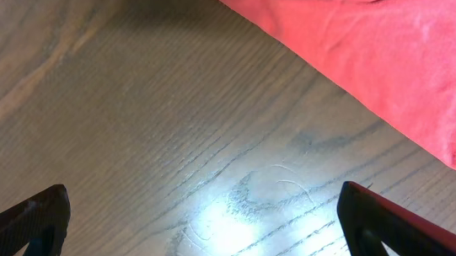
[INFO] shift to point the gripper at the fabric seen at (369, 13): right 5.1 inches, up 1.9 inches
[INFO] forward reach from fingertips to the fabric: 5.9 inches
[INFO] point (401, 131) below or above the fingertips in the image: above
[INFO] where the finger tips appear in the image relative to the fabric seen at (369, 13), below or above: below
